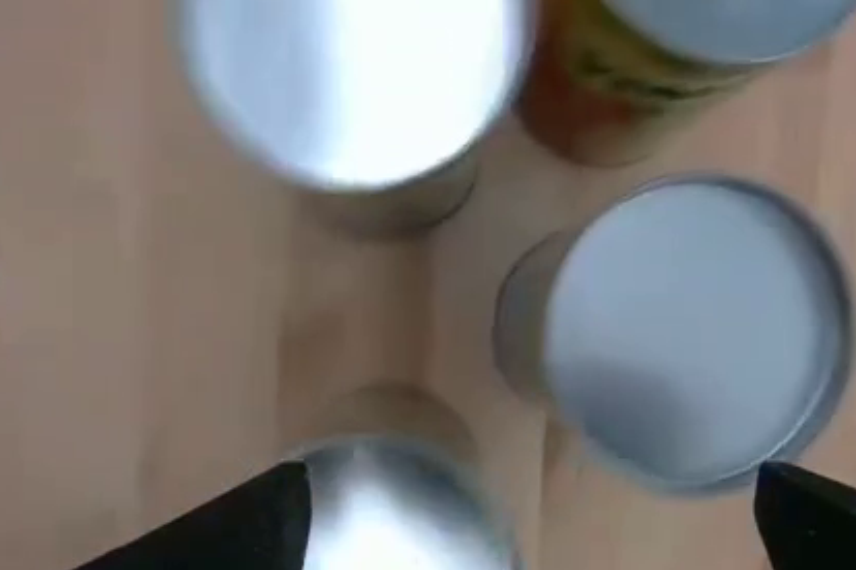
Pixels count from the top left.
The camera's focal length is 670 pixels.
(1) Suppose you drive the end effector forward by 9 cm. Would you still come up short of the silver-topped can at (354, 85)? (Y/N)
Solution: N
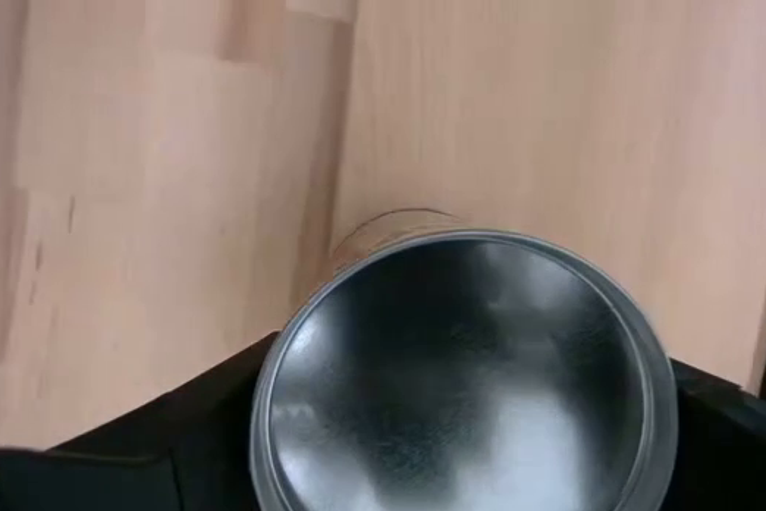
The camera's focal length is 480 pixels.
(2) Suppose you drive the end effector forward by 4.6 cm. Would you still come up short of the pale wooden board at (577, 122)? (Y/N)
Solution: Y
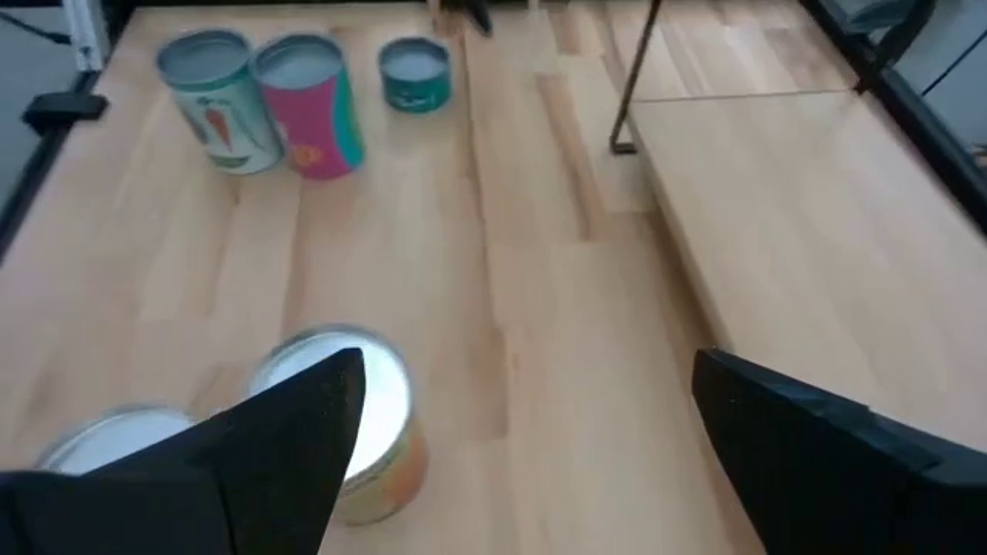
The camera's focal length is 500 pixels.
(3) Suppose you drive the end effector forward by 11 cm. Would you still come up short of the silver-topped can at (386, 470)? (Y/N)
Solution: N
